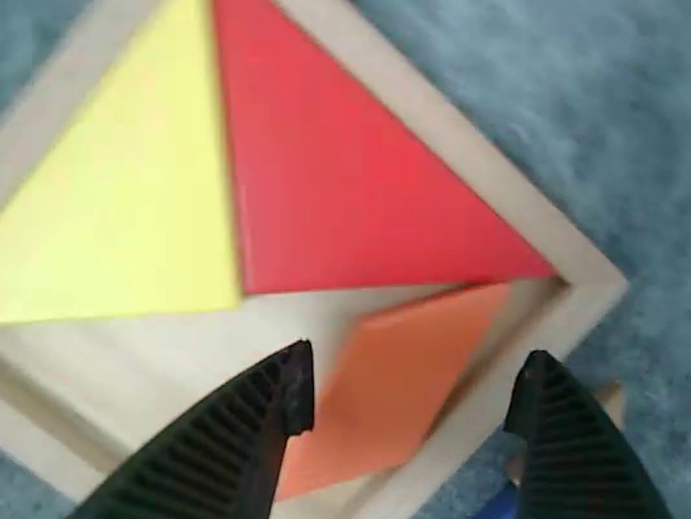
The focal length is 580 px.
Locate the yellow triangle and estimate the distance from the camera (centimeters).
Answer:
(124, 229), 12.3 centimeters

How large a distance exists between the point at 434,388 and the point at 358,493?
0.111ft

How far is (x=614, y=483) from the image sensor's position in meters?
0.086

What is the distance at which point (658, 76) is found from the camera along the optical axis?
131 mm

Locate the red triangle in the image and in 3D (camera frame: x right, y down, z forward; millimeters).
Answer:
[330,178], at (-3, -17, 123)

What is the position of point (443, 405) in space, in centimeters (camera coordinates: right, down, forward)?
(2.3, 3.5, 13.7)

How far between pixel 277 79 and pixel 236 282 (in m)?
0.043

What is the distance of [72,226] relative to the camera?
0.401 ft

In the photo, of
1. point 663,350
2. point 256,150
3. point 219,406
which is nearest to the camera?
point 219,406

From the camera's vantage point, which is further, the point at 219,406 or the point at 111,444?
the point at 111,444

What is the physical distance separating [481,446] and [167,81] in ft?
0.365

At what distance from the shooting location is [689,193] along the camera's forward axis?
0.136 metres

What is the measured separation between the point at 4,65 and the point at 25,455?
0.084 meters

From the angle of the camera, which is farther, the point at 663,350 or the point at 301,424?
the point at 663,350

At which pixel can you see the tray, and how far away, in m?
[588, 296], 0.130 m

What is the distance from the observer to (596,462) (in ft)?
0.294

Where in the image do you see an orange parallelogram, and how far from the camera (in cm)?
(395,381), 13.1 cm

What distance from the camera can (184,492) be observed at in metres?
0.084

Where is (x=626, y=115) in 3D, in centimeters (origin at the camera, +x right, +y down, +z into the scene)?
(6.4, -3.3, 13.2)

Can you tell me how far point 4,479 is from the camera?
13.9cm

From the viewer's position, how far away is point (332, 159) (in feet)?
0.401
